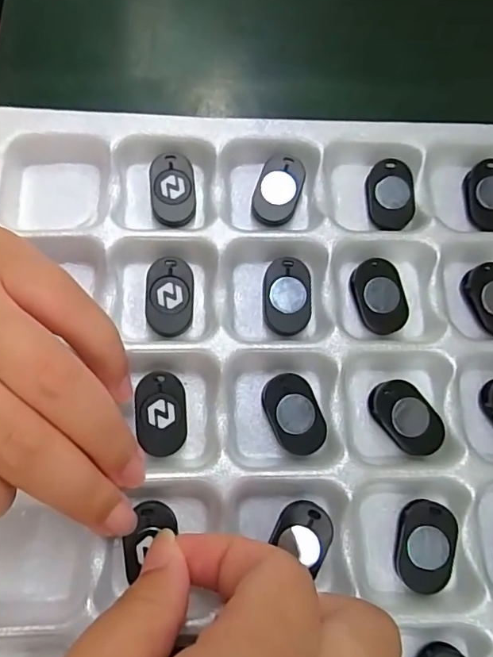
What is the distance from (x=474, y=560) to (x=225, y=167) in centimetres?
17.3

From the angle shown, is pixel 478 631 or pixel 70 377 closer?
pixel 70 377

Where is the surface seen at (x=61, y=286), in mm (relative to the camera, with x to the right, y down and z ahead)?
(-55, -12, 151)

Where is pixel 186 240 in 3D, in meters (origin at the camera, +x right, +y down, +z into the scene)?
(-0.023, -0.034, 0.196)

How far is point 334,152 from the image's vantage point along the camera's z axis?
21.6 cm

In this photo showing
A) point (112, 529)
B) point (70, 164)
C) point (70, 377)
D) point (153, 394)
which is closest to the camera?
point (70, 377)

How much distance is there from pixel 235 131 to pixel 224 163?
0.013 m

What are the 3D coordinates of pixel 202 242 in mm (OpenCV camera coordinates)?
(-17, -33, 196)

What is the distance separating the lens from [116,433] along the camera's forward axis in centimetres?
15.1

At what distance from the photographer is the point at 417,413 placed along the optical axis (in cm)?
18.4

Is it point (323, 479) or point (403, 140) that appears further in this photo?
point (403, 140)

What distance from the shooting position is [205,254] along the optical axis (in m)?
0.199

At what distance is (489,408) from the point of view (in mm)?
191

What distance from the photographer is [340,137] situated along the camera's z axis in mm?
215

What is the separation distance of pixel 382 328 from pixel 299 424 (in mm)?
49

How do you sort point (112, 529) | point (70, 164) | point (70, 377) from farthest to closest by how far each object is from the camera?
point (70, 164) → point (112, 529) → point (70, 377)

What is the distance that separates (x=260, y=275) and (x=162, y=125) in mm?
73

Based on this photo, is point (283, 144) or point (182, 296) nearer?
point (182, 296)

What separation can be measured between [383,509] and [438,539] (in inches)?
0.77

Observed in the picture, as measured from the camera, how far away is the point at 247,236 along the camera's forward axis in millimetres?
198

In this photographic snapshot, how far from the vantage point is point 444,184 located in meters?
0.227

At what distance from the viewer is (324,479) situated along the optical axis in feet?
0.566

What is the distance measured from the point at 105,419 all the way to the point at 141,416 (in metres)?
0.031
